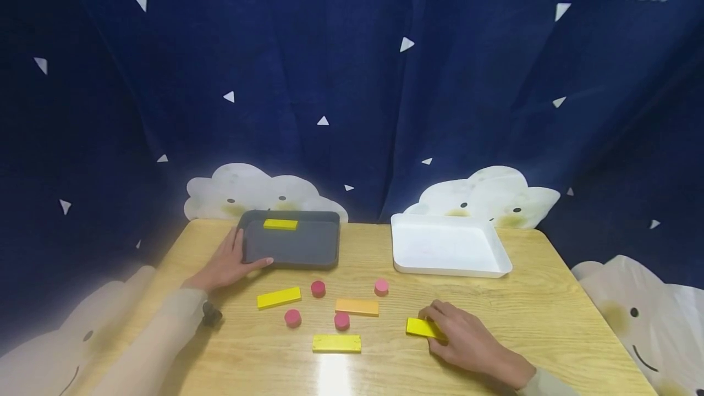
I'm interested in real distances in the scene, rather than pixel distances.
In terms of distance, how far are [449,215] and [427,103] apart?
1.139ft

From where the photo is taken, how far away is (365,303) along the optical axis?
552 mm

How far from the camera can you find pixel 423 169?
622 millimetres

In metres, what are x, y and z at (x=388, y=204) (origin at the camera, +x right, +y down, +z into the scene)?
(0.100, 0.020, 0.675)

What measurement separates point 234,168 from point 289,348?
42.8 centimetres

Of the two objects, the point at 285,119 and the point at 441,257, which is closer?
the point at 285,119

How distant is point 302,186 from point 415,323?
16.52 inches

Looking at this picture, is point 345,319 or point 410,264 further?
point 410,264

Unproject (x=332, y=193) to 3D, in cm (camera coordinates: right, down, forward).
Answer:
(-4.3, -1.3, 67.9)

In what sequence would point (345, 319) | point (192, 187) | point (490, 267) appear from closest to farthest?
point (345, 319) → point (490, 267) → point (192, 187)

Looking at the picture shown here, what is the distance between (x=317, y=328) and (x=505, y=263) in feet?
1.490

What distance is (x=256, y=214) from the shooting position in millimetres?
736

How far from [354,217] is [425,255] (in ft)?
0.706

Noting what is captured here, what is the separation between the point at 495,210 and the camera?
694 millimetres

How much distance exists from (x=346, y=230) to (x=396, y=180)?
0.712 feet

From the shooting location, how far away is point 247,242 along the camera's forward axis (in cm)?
68.7

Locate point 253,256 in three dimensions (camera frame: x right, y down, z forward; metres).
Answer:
(-0.238, 0.165, 0.660)

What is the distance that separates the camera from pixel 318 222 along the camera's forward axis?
0.740 meters

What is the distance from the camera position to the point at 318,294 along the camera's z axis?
0.566 meters

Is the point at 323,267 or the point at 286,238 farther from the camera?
the point at 286,238

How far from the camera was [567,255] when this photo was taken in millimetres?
656

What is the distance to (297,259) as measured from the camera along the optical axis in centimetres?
64.6

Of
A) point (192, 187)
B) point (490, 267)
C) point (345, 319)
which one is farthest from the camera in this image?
point (192, 187)
